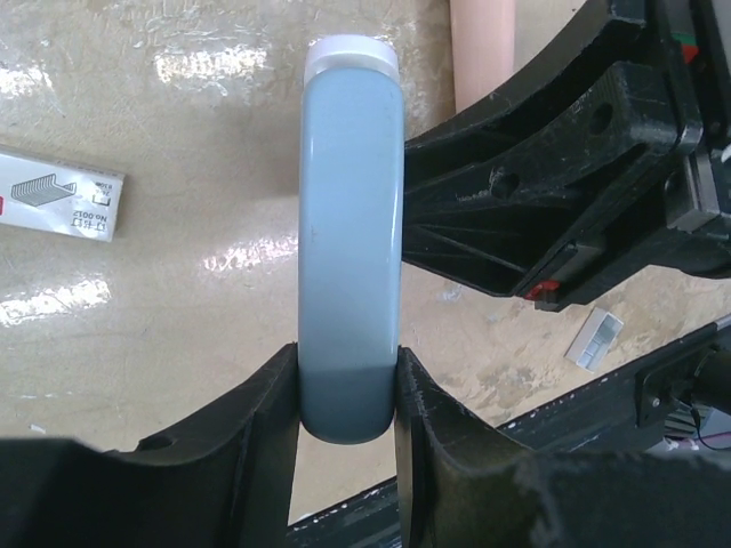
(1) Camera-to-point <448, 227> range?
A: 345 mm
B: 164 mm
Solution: B: 164 mm
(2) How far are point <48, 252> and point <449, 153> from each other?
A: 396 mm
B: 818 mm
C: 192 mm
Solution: C: 192 mm
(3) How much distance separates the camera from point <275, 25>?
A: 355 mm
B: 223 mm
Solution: B: 223 mm
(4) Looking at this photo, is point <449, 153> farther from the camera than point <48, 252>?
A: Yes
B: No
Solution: B: No
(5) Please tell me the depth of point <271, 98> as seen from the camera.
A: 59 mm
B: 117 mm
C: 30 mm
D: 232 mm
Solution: D: 232 mm
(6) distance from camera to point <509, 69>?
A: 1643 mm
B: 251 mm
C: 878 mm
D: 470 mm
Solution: B: 251 mm
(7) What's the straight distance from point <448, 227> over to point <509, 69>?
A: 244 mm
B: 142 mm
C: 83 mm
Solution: B: 142 mm
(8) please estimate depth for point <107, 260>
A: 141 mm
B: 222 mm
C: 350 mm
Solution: B: 222 mm
